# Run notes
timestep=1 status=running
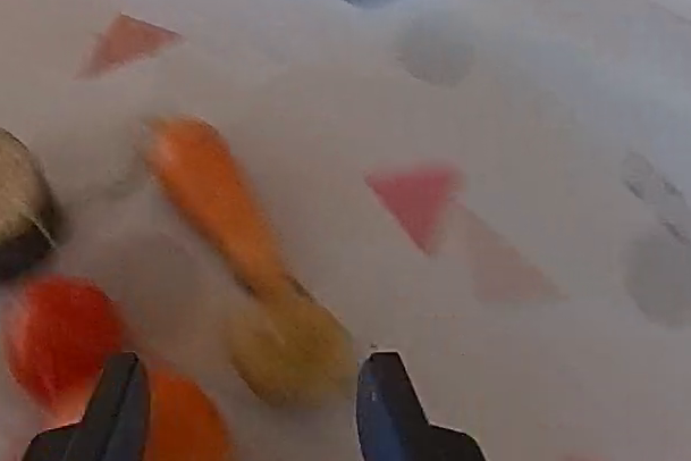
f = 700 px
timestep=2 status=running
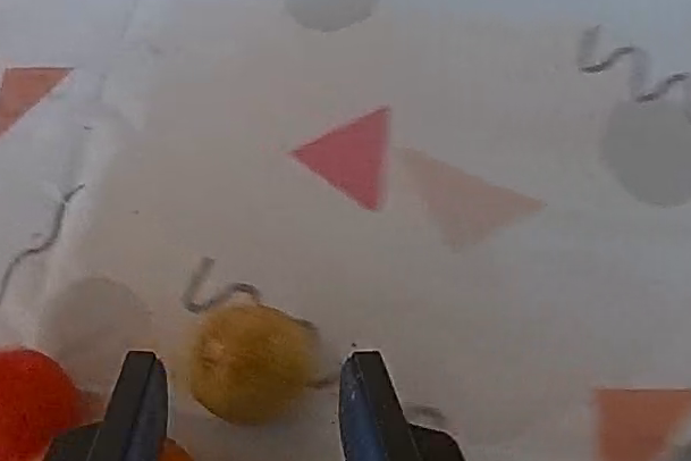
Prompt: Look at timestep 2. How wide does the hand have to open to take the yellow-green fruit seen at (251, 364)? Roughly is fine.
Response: 1 inch

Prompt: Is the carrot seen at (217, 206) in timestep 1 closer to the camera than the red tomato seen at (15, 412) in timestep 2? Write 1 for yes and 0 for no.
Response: 0

